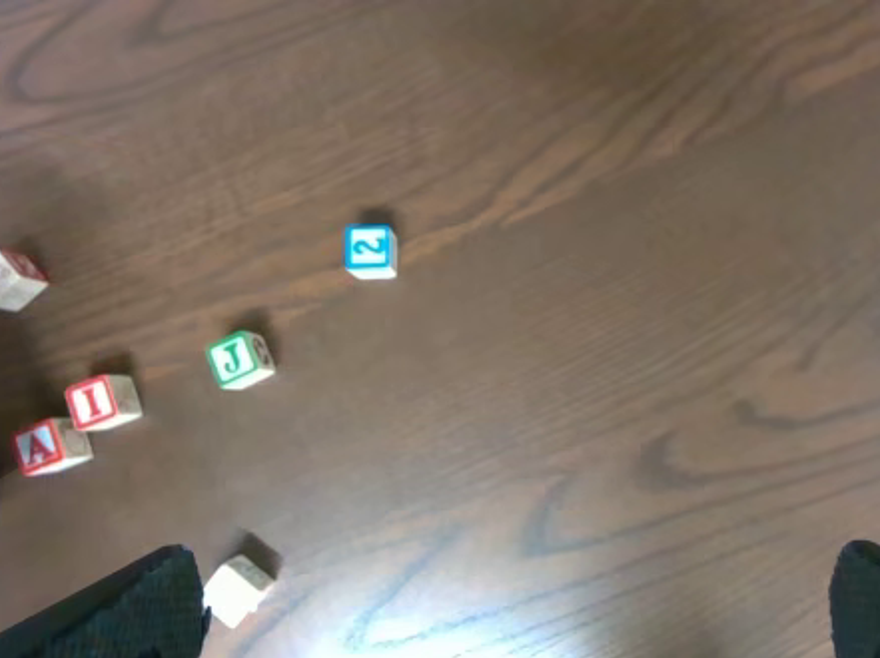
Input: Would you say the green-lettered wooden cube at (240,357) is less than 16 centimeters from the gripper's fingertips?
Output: no
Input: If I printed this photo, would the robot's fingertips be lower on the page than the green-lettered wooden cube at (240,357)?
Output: yes
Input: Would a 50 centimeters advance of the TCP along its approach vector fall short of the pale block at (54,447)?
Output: no
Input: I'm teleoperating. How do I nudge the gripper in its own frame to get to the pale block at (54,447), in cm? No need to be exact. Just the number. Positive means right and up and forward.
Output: -30, -16, 29
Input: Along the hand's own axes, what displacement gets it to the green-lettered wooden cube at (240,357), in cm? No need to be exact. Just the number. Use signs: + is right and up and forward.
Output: -18, -11, 32
